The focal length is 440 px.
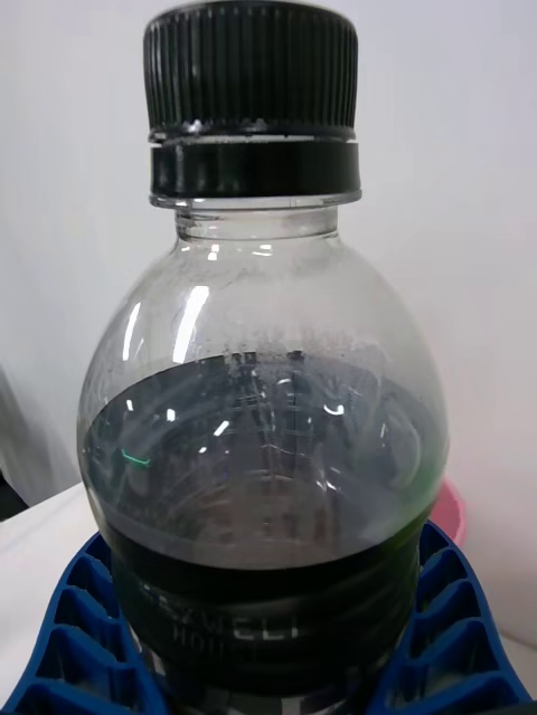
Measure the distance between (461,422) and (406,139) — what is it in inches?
9.96

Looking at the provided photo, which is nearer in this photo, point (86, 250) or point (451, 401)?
point (451, 401)

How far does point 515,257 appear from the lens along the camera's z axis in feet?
1.080

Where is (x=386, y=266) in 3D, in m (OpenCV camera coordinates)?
(0.114, -0.088, 0.409)

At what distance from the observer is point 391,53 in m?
0.342

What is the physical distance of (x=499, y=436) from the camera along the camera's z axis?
0.382 meters

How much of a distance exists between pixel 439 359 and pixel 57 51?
2.350 feet

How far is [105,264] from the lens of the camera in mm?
790

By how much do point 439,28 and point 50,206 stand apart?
783 mm

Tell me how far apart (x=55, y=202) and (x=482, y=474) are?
85.5cm

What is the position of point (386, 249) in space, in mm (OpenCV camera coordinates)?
(112, -102, 402)

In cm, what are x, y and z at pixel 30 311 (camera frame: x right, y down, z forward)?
(-61.7, -13.2, 115.8)

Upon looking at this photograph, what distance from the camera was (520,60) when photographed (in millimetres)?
287

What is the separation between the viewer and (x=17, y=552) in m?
0.783

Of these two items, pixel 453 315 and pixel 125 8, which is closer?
pixel 453 315

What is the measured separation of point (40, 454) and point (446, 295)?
1.600 m

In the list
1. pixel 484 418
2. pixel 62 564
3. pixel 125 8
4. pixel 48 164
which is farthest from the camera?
pixel 48 164

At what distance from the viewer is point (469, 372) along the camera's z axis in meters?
0.384

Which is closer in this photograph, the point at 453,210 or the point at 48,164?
the point at 453,210

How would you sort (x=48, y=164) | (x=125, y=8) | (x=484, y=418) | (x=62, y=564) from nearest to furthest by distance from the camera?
1. (x=484, y=418)
2. (x=125, y=8)
3. (x=62, y=564)
4. (x=48, y=164)

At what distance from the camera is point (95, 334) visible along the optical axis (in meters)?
0.923

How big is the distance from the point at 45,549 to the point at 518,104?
89.8cm

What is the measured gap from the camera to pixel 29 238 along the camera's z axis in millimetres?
1002
